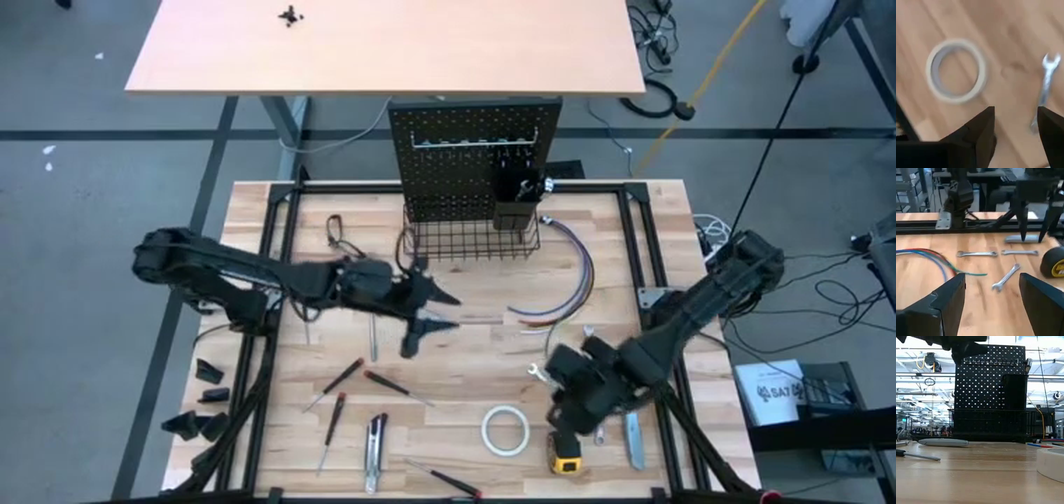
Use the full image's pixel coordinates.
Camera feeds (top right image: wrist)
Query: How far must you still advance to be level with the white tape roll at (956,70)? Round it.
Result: 15 cm
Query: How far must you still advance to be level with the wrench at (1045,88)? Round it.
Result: 11 cm
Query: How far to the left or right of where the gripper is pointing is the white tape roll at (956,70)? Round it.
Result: left by 9 cm
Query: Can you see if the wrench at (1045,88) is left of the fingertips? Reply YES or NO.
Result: NO
